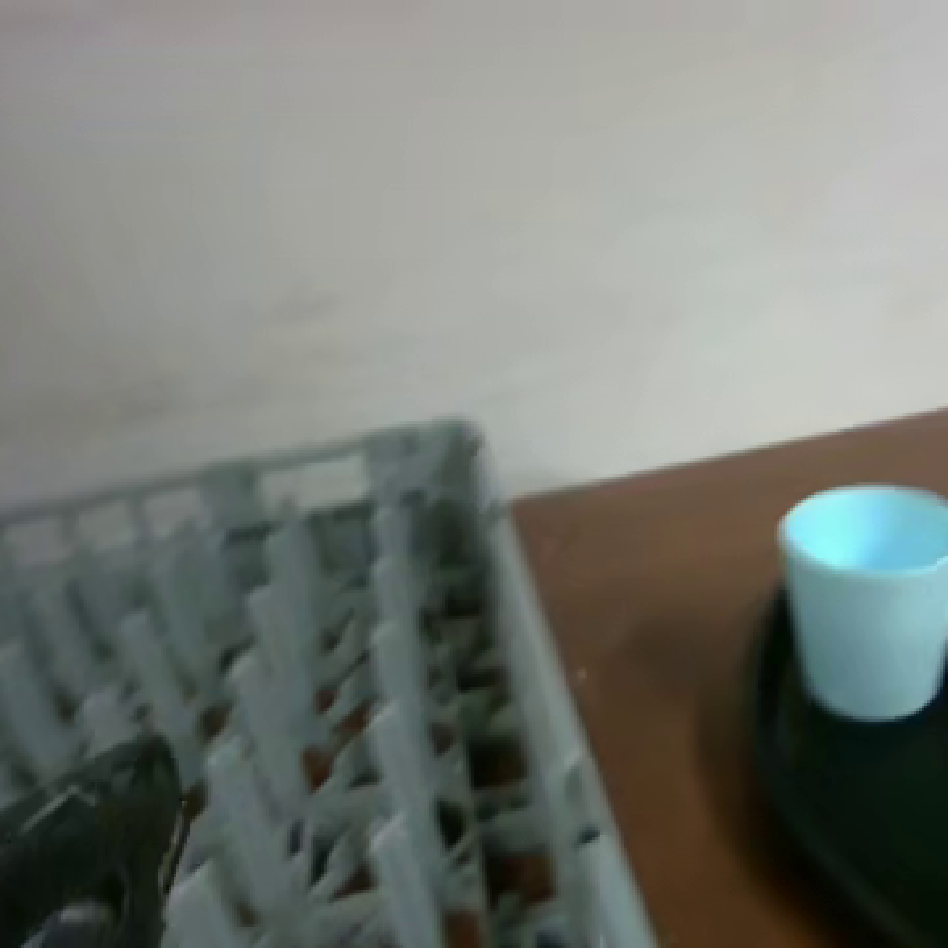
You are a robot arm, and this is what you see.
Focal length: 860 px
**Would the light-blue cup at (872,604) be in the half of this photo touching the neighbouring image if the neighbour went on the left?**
no

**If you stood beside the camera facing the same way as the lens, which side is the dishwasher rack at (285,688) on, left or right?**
left

